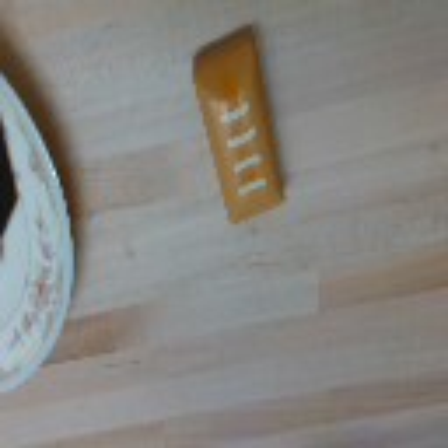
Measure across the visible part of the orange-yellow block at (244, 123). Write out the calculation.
True span ~ 4.4 cm
Edges: (207, 131), (269, 119)
Span in pixels = sqrt((269 - 207)**2 + (131 - 119)**2) = 63 px
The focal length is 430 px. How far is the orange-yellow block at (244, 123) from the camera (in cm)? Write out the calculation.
Depth = focal length * true span / span in pixels = 430 * 4.4 / 63 = 30.0 cm
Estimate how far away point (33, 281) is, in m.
0.363
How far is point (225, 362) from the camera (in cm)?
39.3
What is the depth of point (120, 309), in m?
0.375
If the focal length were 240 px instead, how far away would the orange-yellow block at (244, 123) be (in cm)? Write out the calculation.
Depth = focal length * true span / span in pixels = 240 * 4.4 / 63 = 16.8 cm
